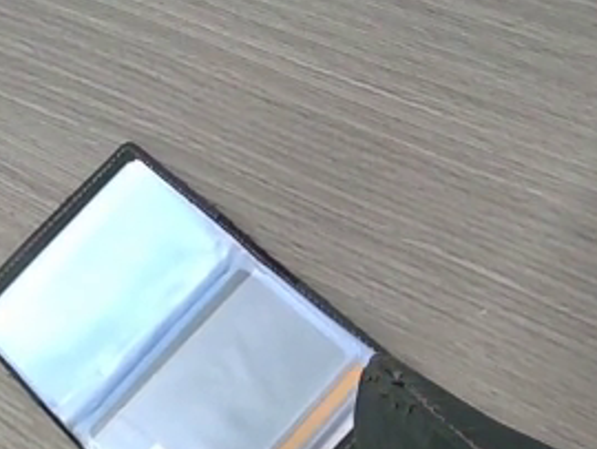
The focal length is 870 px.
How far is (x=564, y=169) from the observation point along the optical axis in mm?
336

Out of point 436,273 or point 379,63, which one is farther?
point 379,63

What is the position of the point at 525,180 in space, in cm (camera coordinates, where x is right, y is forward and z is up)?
(8.2, 33.6, 1.6)

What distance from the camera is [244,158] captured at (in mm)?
358

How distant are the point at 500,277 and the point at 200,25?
0.560 feet

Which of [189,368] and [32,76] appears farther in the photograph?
[32,76]

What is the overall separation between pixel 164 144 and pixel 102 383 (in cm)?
10.7

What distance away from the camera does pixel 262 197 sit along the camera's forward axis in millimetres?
350

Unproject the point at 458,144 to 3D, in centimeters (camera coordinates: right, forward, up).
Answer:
(6.0, 34.6, 3.0)

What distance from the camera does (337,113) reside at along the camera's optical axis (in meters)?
0.360

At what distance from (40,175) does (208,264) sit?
95mm

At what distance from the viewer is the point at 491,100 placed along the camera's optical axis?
35.2 cm

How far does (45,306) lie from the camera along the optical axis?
0.335 meters

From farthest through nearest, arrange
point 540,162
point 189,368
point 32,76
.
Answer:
point 32,76, point 540,162, point 189,368

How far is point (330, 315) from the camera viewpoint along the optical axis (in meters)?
0.321

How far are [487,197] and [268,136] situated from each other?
0.089 m

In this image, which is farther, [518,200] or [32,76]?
[32,76]

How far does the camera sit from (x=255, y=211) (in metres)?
0.348

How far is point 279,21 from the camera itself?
0.382 meters

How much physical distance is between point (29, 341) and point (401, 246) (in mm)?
148

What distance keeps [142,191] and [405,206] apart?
10.4 centimetres

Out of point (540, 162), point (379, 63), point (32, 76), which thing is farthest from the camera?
point (32, 76)

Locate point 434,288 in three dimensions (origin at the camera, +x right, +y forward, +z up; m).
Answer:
(0.048, 0.325, -0.024)
